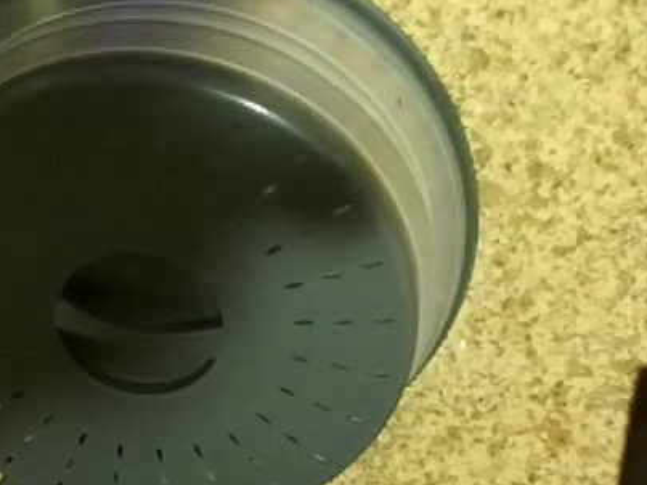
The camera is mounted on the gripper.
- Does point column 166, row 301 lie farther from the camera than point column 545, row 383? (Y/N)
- N
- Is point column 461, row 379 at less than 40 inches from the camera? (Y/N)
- Y
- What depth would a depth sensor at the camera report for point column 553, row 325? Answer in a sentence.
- The distance between the lens and point column 553, row 325 is 21.5 inches.
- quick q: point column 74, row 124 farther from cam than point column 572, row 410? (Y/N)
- N
